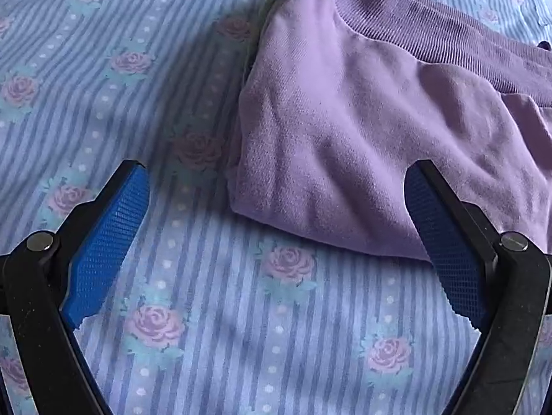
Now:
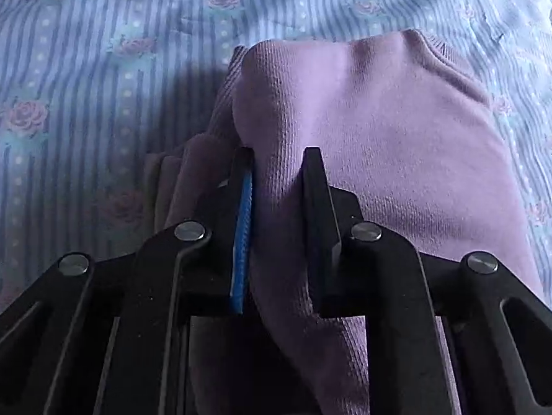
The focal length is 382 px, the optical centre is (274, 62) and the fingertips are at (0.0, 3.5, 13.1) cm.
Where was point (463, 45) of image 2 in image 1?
[511, 18]
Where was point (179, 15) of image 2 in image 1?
out of view
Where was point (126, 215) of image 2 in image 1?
[236, 32]
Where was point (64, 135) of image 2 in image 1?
out of view
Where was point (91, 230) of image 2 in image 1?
[207, 34]
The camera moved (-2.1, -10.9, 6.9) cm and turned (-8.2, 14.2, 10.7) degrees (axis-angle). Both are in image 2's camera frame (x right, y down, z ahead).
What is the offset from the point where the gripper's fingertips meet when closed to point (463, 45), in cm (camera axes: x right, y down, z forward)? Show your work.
Same point in image 1: (511, 18)
Lens distortion: too large to triangulate
Depth ~ 27.3 cm
Right of the camera ~ 14.8 cm
Down from the camera ~ -1.3 cm
Offset = (right, down, depth) - fingertips = (14.8, -1.3, 27.3) - (0.0, 3.5, 13.1) = (14.8, -4.8, 14.2) cm
Between the fingers? no
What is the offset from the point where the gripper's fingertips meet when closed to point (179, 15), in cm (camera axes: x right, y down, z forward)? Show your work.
Same point in image 1: out of view, so can't triangulate
Depth ~ 21.5 cm
Right of the camera ~ -5.5 cm
Down from the camera ~ -2.7 cm
Offset = (right, down, depth) - fingertips = (-5.5, -2.7, 21.5) - (0.0, 3.5, 13.1) = (-5.5, -6.2, 8.4) cm
Between the fingers? no
